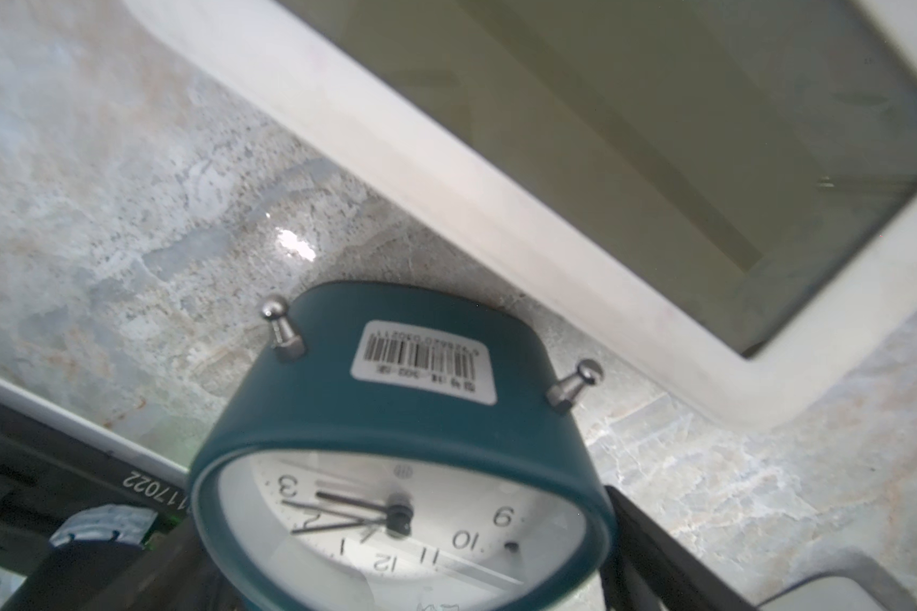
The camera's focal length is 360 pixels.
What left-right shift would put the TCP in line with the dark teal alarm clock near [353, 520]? 18 millimeters to the left.
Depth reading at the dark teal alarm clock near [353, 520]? 87 millimeters.
